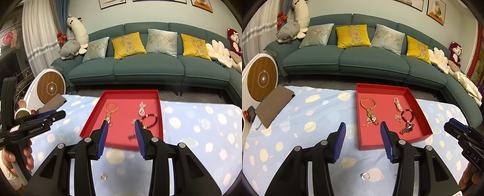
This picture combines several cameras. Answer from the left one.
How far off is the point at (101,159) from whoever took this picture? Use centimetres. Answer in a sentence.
The distance between the lens and the point at (101,159) is 22.5cm.
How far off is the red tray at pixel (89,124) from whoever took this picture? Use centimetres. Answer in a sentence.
The distance between the lens and the red tray at pixel (89,124) is 30.3cm.
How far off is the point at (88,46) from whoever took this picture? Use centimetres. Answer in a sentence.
The distance between the lens and the point at (88,46) is 131.3cm.
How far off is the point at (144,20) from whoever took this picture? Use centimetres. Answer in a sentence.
The distance between the lens and the point at (144,20) is 106.7cm.
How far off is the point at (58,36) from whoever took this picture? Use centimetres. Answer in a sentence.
The distance between the lens and the point at (58,36) is 112.9cm.
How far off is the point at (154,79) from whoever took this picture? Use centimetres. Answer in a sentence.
The distance between the lens and the point at (154,79) is 82.6cm.
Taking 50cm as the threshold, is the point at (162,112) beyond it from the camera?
No.
